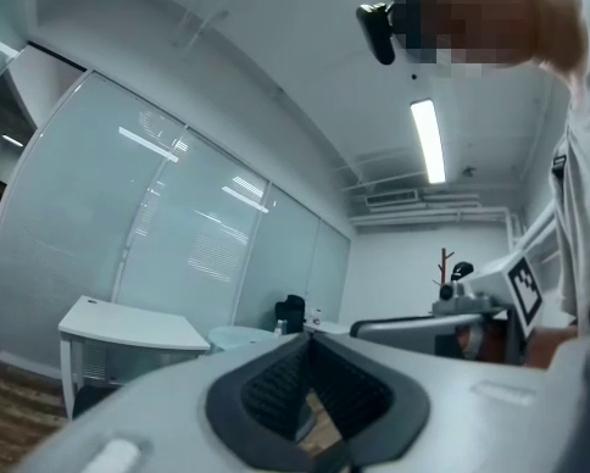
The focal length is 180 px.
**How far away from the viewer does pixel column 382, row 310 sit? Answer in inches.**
roughly 127.2 inches

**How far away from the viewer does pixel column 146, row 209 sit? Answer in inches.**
roughly 54.6 inches

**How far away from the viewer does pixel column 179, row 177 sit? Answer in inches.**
roughly 63.5 inches

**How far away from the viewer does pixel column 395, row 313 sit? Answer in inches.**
roughly 120.7 inches

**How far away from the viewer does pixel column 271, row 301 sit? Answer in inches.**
roughly 93.8 inches

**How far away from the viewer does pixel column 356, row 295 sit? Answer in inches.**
roughly 142.9 inches

